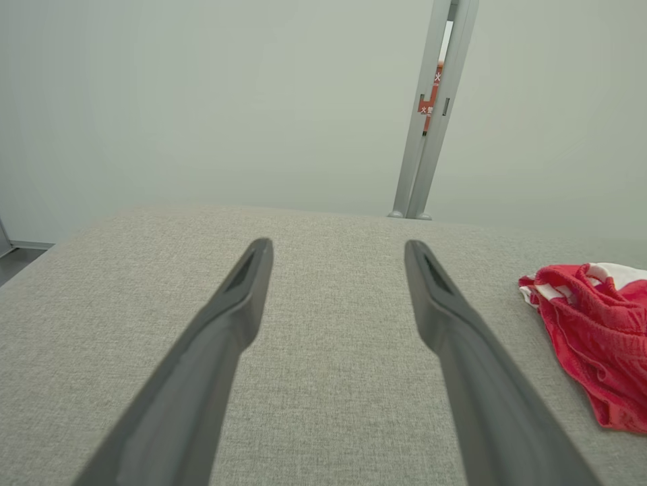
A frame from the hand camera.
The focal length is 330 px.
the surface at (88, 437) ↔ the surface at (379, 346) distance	19.4 centimeters
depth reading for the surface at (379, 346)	25.4 centimeters
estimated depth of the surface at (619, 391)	21.5 centimeters
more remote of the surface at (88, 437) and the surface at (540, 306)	the surface at (540, 306)
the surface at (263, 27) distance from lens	58.4 centimeters
